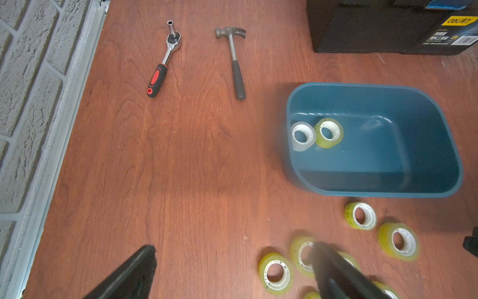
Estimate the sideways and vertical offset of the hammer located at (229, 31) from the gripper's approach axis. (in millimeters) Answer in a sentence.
In the tool frame, pointing the fingers straight at the hammer located at (229, 31) calls for a shift of 12 mm to the left and 145 mm up.
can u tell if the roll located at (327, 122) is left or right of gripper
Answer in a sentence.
The lateral correction needed for the roll located at (327, 122) is to the right.
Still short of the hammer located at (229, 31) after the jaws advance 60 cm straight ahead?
no
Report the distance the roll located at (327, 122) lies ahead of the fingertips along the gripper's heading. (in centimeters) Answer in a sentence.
Measured along the approach axis, the fingertips are short of the roll located at (327, 122) by 22.7 cm.
